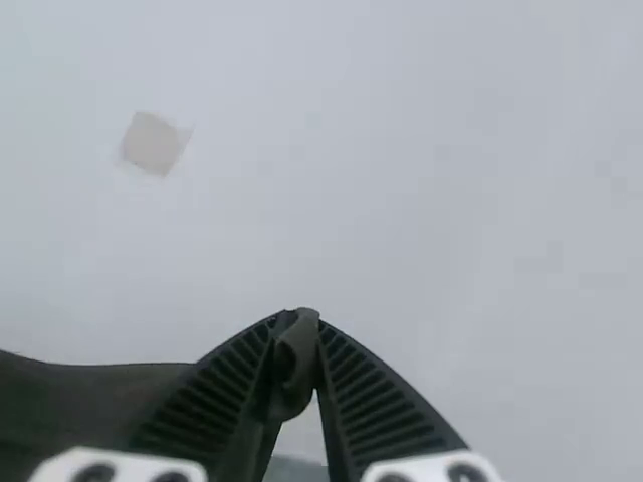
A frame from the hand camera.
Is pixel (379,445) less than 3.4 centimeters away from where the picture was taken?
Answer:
no
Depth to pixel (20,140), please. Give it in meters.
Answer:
Approximately 0.461 meters.
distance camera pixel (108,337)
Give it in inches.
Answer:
22.2 inches from the camera.
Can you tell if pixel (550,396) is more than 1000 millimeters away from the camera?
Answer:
no
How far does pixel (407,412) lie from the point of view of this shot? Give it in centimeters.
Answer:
Depth: 9.1 centimeters.
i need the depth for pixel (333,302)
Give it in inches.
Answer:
Maybe 22.3 inches.
